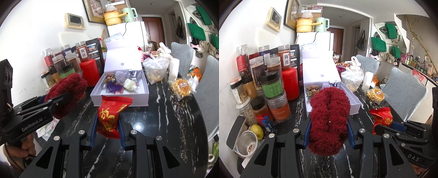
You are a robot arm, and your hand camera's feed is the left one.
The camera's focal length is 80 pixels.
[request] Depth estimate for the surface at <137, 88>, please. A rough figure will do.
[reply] About 35 cm
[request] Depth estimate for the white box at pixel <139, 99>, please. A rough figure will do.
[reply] About 28 cm
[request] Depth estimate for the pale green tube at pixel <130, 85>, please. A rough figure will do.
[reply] About 38 cm
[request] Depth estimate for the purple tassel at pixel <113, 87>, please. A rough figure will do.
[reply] About 40 cm
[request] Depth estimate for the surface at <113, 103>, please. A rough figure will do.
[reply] About 11 cm
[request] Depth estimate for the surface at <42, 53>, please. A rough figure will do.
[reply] About 33 cm
